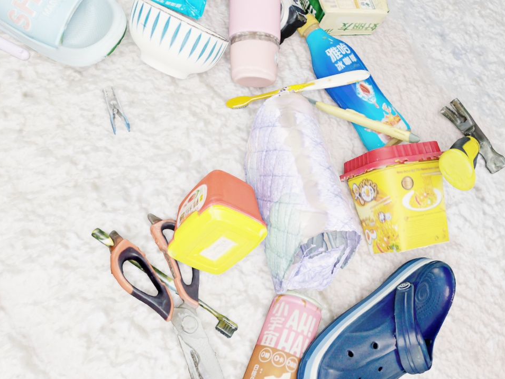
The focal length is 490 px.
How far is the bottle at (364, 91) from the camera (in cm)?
67.0
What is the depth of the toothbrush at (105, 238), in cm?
51.7
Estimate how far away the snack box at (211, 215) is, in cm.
51.5
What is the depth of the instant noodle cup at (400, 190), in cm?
60.8
